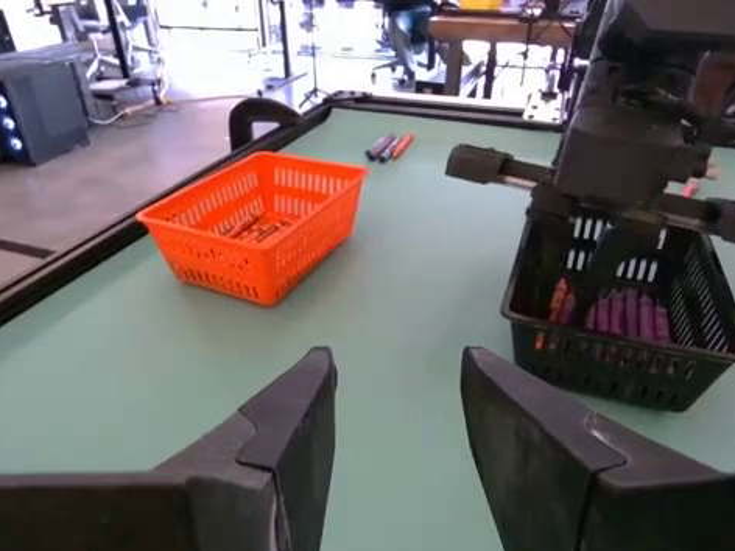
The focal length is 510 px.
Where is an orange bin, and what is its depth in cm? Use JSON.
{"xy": [293, 193], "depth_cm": 46.7}
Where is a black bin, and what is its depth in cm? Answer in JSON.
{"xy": [650, 374], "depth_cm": 27.7}
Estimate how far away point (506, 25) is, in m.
1.71
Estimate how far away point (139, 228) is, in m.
0.47
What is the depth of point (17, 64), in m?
2.50
